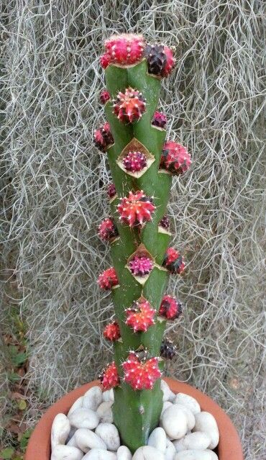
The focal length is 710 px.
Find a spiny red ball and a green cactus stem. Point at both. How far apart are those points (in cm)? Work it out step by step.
Spiny red ball: at (125, 48), depth ≈ 60.0 cm
Green cactus stem: at (136, 237), depth ≈ 66.2 cm
Gap across the image ≈ 16.1 cm
Depth gap = 66.2 - 60.0 = 6.2 cm
Straight-line distance = √(gap across the image² + depth gap²) = √(16.1² + 6.2²) = 17.3 cm
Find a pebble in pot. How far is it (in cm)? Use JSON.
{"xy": [193, 442], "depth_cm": 74.6}
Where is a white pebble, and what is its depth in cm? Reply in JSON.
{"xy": [208, 427], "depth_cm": 76.9}
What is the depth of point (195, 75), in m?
0.826
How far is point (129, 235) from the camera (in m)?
0.662
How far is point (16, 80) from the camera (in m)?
0.880
